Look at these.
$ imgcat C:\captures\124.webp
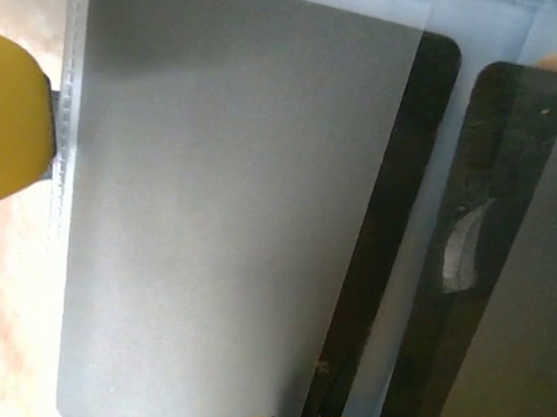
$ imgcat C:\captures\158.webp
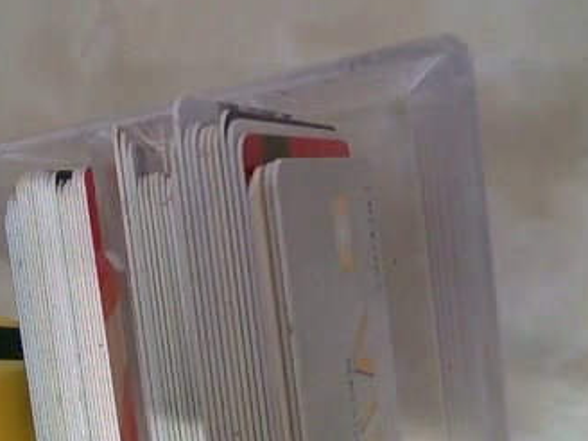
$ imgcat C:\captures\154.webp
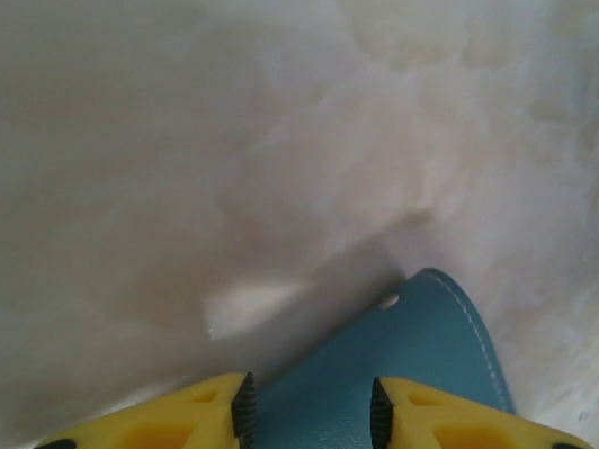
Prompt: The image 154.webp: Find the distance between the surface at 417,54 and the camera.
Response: 0.107 m

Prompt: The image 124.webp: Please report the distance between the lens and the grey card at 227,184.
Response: 0.087 m

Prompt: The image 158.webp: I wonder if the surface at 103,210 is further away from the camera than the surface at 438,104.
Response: no

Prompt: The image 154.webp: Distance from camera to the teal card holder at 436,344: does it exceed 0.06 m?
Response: yes

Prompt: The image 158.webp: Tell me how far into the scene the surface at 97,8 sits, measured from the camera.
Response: 0.181 m

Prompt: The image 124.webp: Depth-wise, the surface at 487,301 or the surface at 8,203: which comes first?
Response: the surface at 487,301

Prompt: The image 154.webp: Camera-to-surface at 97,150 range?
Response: 0.077 m

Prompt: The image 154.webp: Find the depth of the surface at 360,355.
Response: 0.112 m

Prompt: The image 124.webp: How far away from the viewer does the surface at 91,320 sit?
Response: 0.103 m

